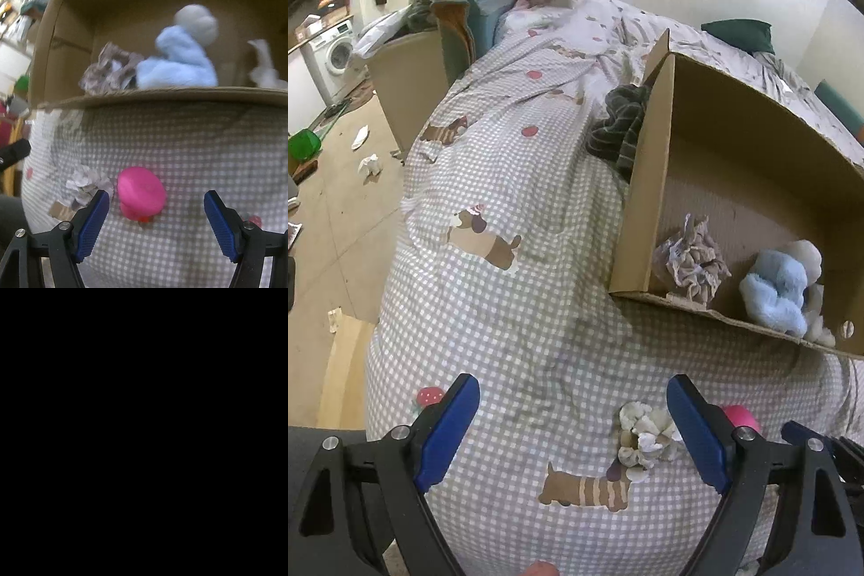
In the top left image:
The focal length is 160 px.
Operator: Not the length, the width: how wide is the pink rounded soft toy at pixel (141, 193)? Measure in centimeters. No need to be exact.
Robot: 4 centimeters.
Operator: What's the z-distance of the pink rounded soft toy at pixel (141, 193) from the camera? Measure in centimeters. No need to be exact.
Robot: 13 centimeters.
